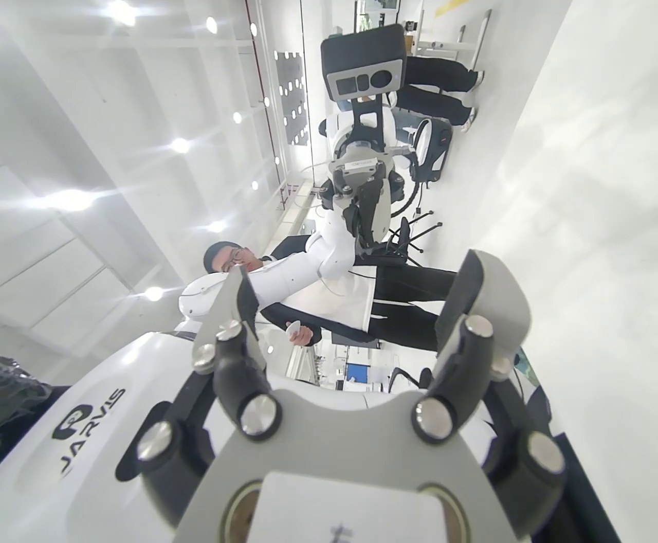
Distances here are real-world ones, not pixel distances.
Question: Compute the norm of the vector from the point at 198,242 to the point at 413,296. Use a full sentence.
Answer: The estimated distance from the point at 413,296 to the point at 198,242 is 4.43 metres.

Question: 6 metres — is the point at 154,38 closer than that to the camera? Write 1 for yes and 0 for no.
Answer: 1

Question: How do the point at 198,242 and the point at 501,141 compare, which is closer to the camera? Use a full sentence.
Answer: In the comparison between the point at 198,242 and the point at 501,141, the closer to the camera is the point at 501,141.

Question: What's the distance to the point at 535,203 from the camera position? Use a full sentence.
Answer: Along the camera's viewing axis, the point at 535,203 is 0.33 metres out.

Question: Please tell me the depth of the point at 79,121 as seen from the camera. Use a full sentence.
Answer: The point at 79,121 sits 2.61 metres from the camera.

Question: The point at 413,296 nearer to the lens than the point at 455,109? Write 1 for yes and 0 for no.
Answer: 1

